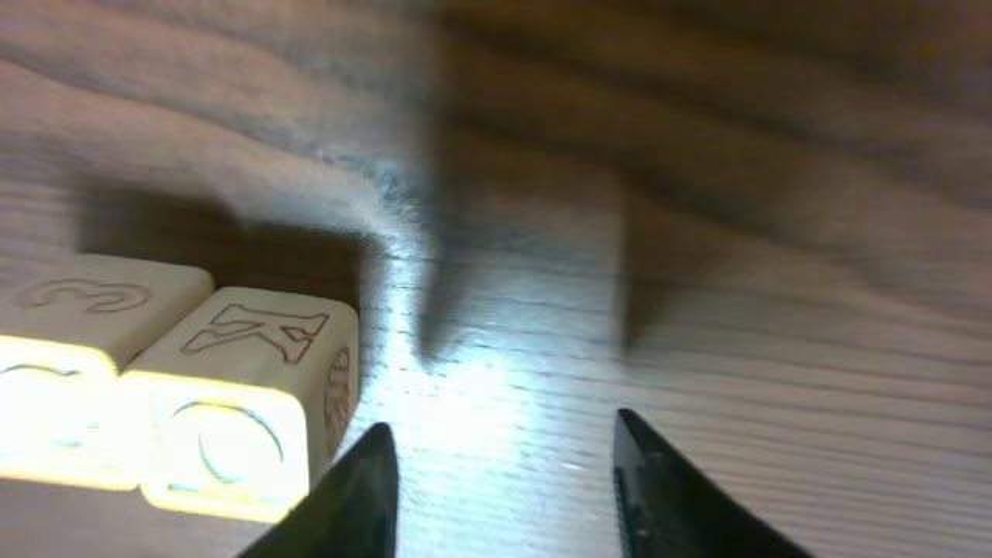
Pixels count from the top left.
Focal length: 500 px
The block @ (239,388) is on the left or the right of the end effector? My answer: left.
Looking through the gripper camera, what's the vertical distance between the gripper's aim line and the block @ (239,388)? Moving 0.9 inches up aligns it.
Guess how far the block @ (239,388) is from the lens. Its depth is about 3.0 inches.
